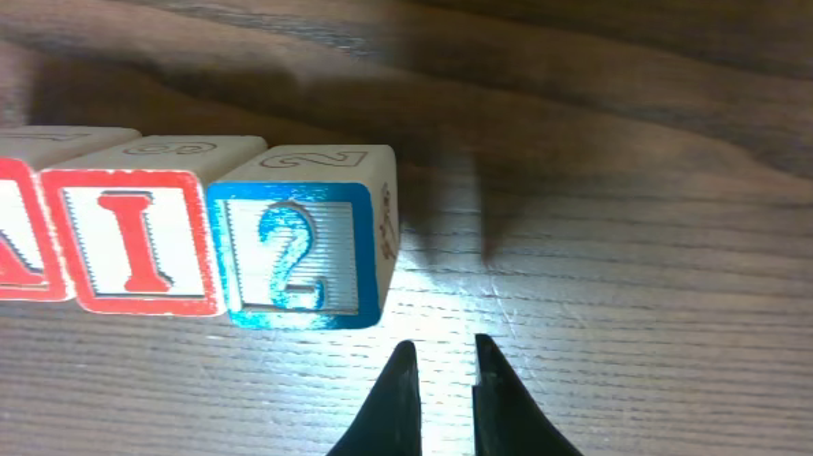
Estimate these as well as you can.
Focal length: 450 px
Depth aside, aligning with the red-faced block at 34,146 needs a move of 7.6 cm left and 4.8 cm up.
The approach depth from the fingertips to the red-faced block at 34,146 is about 0.9 cm.
